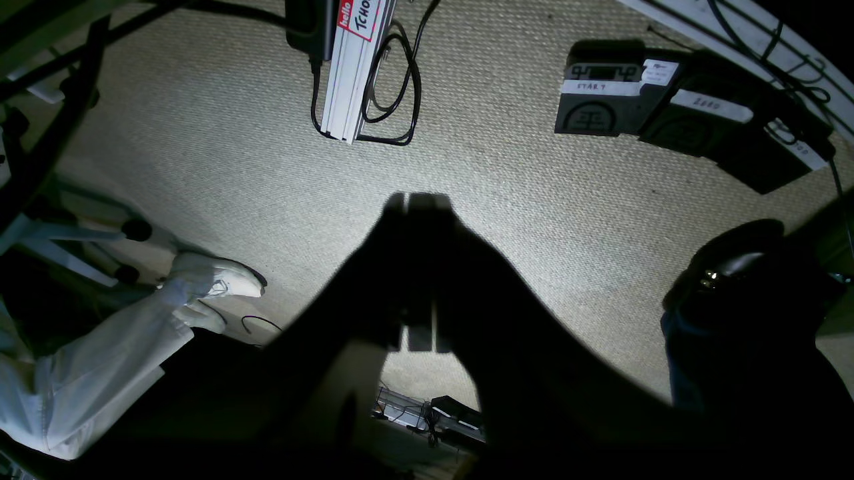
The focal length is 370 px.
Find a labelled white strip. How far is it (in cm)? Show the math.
Location: (582, 87)
Endpoints: (562, 86), (640, 89)
Size in pixels = sqrt((640 - 562)^2 + (89 - 86)^2) = 78 px
Actual size: about 10.2 cm
Distance from the camera = focal length * actual size / size in pixels = 370 * 10.2 / 78 = 48.4 cm
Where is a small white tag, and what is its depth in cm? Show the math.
Location: (689, 99)
Endpoints: (674, 95), (752, 117)
Size in pixels = sqrt((752 - 674)^2 + (117 - 95)^2) = 81 px
Actual size: about 10.2 cm
Distance from the camera = focal length * actual size / size in pixels = 370 * 10.2 / 81 = 46.6 cm
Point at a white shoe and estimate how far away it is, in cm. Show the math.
Location: (209, 277)
Endpoints: (212, 297), (220, 259)
Size in pixels = sqrt((220 - 212)^2 + (297 - 259)^2) = 39 px
Actual size: about 12.7 cm
Distance from the camera = focal length * actual size / size in pixels = 370 * 12.7 / 39 = 120.5 cm
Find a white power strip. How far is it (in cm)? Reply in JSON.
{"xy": [354, 21], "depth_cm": 48.9}
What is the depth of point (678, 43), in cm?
46.5
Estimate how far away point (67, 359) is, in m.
0.98
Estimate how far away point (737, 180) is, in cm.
56.7
